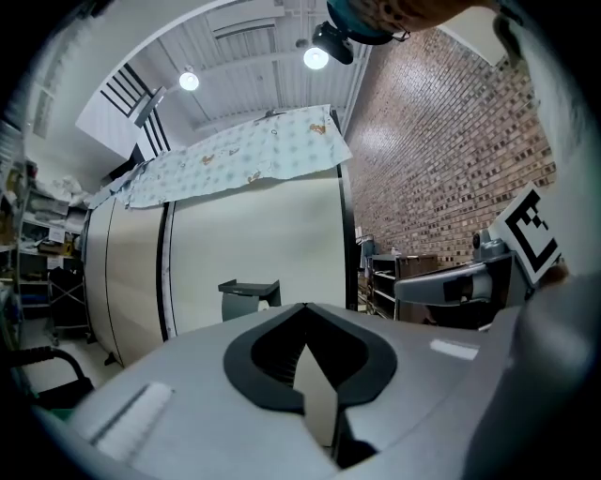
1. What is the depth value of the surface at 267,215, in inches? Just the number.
19.9
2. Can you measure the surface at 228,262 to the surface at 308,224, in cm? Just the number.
34.2
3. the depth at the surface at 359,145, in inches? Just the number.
140.7
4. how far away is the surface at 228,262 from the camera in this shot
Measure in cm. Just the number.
51.6
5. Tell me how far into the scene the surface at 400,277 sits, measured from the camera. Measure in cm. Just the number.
163.1
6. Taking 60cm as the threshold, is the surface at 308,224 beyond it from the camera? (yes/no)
No.
